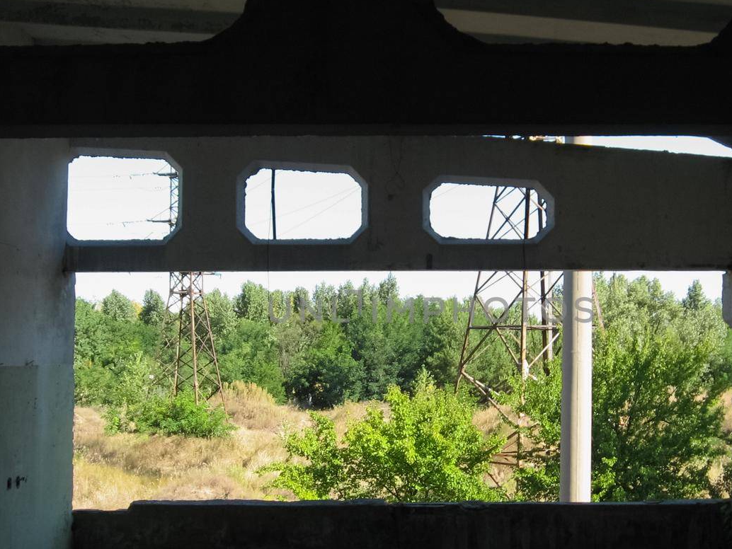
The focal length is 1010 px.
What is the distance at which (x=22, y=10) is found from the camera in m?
8.00

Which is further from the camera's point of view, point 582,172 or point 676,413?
point 676,413

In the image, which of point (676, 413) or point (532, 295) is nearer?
point (676, 413)

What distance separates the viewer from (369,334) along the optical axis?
3776cm

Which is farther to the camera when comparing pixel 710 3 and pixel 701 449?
pixel 701 449

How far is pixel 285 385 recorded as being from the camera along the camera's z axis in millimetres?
37772

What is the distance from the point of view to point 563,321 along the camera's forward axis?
1650 cm

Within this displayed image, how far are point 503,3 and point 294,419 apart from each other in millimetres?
28392

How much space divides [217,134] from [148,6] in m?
4.73

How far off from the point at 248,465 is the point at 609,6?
2385 cm

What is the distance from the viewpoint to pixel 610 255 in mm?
8336

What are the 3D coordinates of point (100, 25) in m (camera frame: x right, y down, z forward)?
(-2.11, -1.97, 8.25)

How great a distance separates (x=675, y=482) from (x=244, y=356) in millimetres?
21906

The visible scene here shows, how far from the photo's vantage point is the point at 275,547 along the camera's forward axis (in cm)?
882

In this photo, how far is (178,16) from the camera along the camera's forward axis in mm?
7766

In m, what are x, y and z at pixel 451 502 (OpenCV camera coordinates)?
(0.74, 1.99, 8.73)

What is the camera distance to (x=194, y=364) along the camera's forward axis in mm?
29833

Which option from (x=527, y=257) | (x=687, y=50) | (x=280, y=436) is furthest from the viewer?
(x=280, y=436)

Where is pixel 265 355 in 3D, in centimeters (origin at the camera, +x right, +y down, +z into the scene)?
(-381, 310, 3880)

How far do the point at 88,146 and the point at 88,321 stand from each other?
1231 inches

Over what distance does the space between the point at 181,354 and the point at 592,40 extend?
3046cm

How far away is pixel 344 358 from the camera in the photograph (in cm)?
3714

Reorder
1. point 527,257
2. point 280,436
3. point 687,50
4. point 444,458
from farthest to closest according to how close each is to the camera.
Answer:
point 280,436, point 444,458, point 527,257, point 687,50
